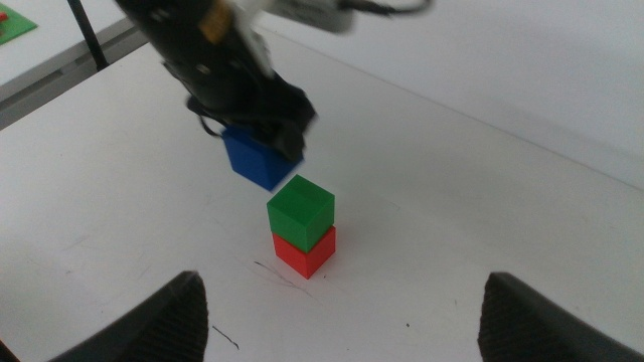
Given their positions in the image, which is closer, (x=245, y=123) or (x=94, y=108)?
(x=245, y=123)

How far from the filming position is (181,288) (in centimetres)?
10.2

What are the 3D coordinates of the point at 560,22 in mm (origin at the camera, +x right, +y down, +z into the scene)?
(282, -184, 524)

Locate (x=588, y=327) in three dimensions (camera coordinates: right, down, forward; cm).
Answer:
(5.3, 2.8, 8.9)

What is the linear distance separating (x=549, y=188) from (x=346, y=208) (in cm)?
26.8

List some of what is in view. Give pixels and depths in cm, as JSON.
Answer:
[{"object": "green cube", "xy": [300, 209], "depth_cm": 44.7}, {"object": "red cube", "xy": [308, 263], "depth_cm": 49.2}, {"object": "blue cube", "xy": [256, 160], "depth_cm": 36.5}]

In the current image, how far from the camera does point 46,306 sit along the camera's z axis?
0.493 m

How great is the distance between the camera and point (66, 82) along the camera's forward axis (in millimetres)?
818

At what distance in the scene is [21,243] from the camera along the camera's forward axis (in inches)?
21.43

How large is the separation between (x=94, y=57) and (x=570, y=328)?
2.890 feet

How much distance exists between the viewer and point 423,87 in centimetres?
70.4

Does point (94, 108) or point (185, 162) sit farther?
point (94, 108)

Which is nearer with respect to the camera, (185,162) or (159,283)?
(159,283)

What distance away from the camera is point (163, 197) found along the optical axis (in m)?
0.587

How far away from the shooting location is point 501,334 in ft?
0.349

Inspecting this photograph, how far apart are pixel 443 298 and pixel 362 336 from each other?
100 millimetres

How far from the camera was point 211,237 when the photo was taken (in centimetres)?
54.8

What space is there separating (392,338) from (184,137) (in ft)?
1.309
